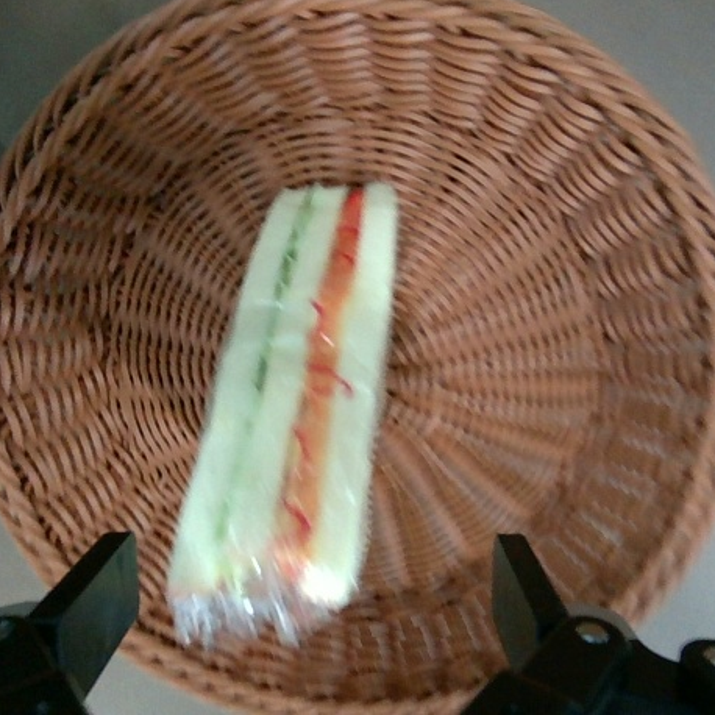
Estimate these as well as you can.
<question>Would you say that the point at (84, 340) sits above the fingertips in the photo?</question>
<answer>yes</answer>
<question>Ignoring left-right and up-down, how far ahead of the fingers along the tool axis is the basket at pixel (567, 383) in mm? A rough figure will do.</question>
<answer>100 mm</answer>
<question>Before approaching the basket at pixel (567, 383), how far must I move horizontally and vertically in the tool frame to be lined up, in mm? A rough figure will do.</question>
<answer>right 100 mm, then up 21 mm</answer>
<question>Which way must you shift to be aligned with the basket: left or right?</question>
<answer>right</answer>
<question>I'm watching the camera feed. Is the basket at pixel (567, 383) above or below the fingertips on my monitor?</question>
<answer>above</answer>
